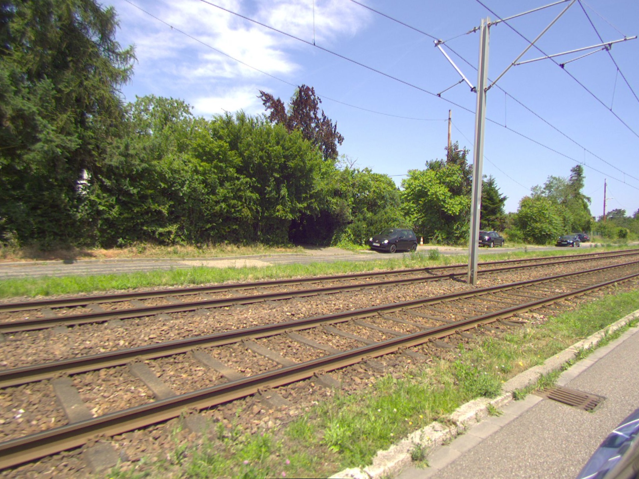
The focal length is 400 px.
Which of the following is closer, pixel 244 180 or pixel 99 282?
pixel 99 282

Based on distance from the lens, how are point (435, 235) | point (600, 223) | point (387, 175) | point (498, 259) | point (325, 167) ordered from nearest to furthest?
point (498, 259), point (325, 167), point (387, 175), point (435, 235), point (600, 223)

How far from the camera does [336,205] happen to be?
24.4m

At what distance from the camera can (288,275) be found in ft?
37.6

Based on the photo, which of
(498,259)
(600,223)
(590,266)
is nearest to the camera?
(590,266)

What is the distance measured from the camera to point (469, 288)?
10666mm

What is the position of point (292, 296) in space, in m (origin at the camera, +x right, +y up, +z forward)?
(-0.57, -1.17, 8.40)

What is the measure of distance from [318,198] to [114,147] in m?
11.4

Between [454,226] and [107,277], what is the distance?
28.8 m

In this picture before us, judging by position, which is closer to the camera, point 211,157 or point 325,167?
point 211,157

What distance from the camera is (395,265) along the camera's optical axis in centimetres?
1469

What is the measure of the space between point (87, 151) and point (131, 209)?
269 centimetres

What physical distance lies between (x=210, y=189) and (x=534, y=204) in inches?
1622

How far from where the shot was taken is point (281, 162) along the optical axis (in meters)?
20.2

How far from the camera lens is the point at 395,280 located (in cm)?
1086

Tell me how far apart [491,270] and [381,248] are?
1097 centimetres

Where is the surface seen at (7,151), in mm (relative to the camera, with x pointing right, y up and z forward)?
(-11416, 3089, 14103)

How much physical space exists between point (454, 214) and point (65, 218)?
2826cm

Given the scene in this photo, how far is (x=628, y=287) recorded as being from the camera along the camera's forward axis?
11.7m

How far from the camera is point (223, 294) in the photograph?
8.61 meters

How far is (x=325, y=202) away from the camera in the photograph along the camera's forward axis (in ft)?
78.1

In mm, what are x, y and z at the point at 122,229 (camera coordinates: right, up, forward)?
(-8058, 390, 15982)

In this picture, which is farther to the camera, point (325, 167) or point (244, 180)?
point (325, 167)
